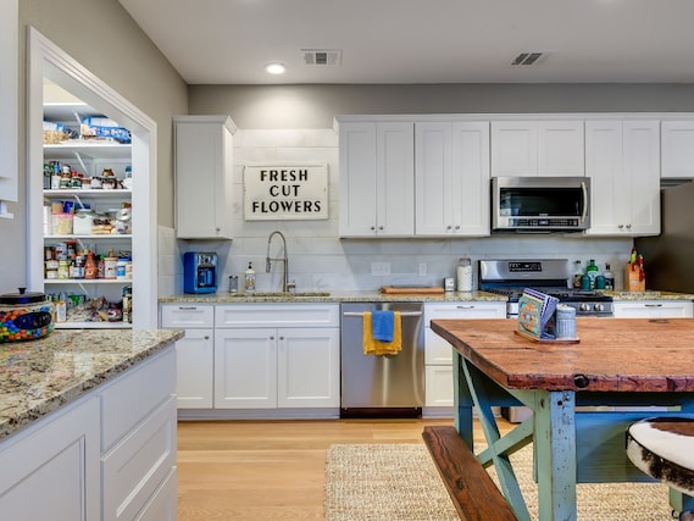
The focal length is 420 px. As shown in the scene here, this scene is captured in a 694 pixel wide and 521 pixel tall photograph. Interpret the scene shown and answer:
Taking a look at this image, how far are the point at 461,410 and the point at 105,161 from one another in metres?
3.28

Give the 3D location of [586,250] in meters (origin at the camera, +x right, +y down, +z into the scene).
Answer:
(2.07, -0.09, 3.75)

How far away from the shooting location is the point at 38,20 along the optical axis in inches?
68.7

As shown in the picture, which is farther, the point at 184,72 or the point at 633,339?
the point at 184,72

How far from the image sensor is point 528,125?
3.43 m

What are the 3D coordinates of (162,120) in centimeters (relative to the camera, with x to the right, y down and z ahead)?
(-137, -104, 309)

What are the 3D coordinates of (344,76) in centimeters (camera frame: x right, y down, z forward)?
(-2, -153, 351)

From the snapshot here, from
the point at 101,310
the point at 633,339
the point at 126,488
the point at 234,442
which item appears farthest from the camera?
the point at 101,310

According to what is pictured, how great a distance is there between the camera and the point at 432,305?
10.3 ft

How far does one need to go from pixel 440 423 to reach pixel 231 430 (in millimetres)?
1491

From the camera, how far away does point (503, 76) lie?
3573 mm

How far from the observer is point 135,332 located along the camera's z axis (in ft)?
5.22

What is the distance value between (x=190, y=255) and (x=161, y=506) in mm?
2202

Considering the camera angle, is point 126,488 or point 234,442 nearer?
point 126,488

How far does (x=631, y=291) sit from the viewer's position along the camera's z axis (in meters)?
3.54

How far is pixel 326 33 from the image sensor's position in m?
2.85

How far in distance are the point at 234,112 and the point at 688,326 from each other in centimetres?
340

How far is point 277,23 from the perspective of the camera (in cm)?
272

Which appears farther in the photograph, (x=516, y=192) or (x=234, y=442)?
(x=516, y=192)

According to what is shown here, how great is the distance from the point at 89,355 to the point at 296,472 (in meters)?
1.52

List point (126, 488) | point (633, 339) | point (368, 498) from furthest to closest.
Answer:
point (368, 498) > point (633, 339) > point (126, 488)

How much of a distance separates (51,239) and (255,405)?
2.11 meters

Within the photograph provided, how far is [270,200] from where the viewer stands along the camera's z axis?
12.0 ft
